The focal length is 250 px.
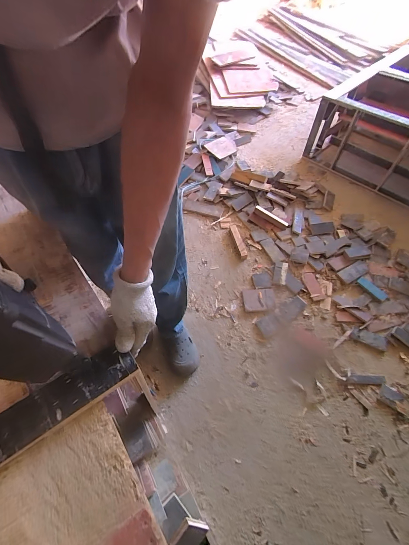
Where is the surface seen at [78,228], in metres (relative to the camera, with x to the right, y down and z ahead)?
(-0.291, -0.103, 0.582)

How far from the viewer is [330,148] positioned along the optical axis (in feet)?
5.805

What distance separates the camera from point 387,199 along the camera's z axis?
1.459 metres

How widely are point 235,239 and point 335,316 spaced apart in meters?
0.620

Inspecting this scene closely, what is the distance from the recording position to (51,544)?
0.988 feet

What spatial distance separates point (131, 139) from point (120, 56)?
9.8cm

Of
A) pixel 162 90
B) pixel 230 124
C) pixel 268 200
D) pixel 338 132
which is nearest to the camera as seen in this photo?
pixel 162 90

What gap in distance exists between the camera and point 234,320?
1157mm

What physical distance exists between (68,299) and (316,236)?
1308 millimetres

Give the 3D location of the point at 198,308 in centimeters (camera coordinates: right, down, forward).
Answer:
(-2.8, 16.8, 118.7)

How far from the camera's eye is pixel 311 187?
157.3 centimetres

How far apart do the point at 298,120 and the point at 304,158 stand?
0.442 metres

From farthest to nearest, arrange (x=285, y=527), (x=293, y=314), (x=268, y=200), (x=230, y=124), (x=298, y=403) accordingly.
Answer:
(x=230, y=124)
(x=268, y=200)
(x=293, y=314)
(x=298, y=403)
(x=285, y=527)

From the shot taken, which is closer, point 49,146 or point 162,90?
point 162,90

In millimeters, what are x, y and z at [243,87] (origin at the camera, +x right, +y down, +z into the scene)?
(369, -1741, 2373)

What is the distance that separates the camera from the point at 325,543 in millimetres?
740

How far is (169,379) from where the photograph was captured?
100.2 centimetres

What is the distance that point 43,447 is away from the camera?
1.170 feet

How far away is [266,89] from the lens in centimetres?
225.1

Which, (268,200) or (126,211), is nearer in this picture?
(126,211)

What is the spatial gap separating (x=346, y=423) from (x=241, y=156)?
68.33 inches

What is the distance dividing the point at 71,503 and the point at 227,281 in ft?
3.380

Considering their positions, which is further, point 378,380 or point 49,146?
point 378,380
